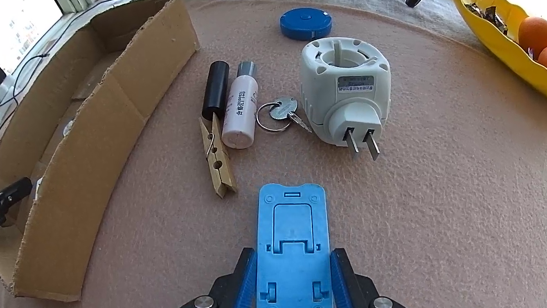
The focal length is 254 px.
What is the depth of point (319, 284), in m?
0.11
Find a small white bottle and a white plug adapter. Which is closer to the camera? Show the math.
Small white bottle: at (240, 107), depth ≈ 15.0 cm
White plug adapter: at (343, 92), depth ≈ 12.3 cm
Compare the depths: 12.3 < 15.0
Closer to the camera: white plug adapter
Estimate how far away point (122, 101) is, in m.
0.14
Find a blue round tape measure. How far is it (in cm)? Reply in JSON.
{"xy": [305, 23], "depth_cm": 19.5}
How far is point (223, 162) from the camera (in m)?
0.14
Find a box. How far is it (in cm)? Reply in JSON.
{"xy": [87, 134], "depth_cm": 11.2}
